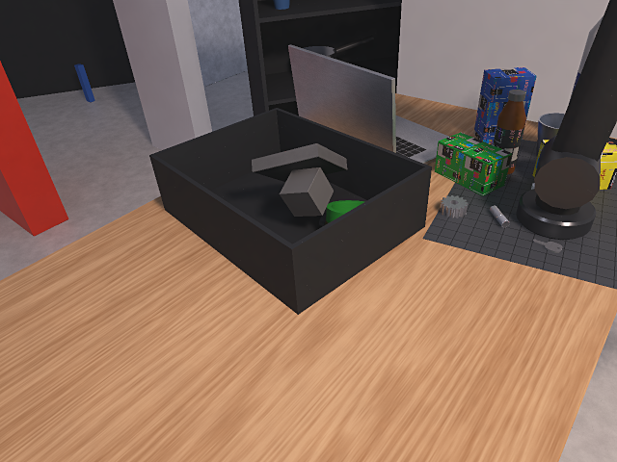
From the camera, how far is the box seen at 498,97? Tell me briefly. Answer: Roughly 1003 mm.
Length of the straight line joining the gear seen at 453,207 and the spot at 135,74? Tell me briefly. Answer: Looks like 2238 mm.
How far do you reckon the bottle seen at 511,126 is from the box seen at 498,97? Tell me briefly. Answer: approx 143 mm
